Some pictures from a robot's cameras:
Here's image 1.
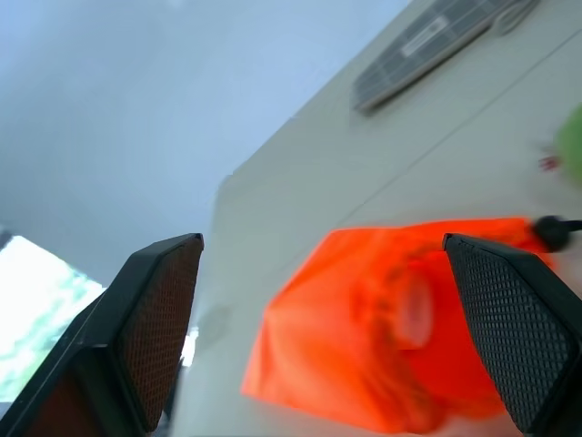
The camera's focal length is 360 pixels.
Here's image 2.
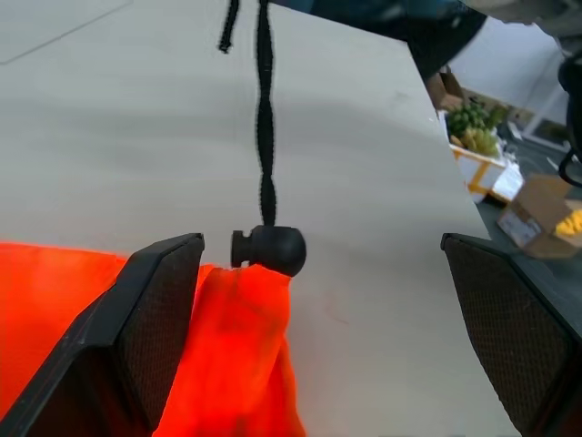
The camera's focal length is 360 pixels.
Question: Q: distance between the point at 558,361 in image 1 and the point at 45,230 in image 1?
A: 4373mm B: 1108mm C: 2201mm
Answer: B: 1108mm

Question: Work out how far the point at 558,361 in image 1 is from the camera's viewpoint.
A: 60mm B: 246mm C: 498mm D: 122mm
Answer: A: 60mm

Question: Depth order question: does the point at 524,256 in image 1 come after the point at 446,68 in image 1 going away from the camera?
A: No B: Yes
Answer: A: No

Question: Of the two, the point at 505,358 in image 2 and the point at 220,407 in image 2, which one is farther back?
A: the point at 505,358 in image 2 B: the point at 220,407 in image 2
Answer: B: the point at 220,407 in image 2

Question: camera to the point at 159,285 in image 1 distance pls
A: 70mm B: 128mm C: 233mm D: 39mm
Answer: A: 70mm

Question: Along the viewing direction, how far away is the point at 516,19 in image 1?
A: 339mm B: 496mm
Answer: A: 339mm

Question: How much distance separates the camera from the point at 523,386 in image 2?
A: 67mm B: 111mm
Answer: A: 67mm

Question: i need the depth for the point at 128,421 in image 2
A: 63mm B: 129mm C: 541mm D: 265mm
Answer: A: 63mm

